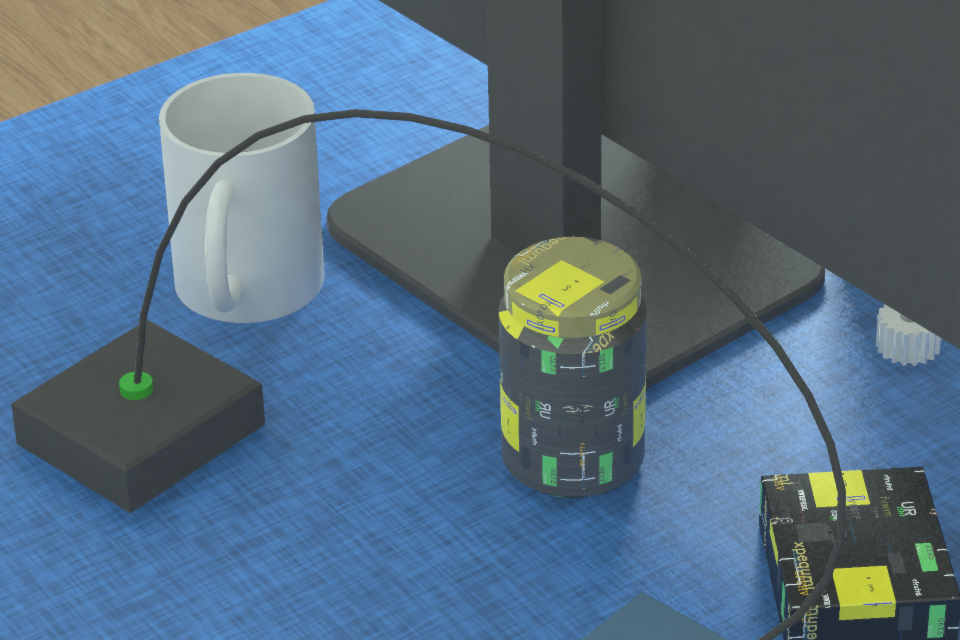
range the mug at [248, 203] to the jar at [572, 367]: 0.2 meters
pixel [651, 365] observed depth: 1.5 meters
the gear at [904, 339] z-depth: 1.5 meters
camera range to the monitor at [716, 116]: 1.5 meters
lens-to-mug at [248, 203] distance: 1.5 meters
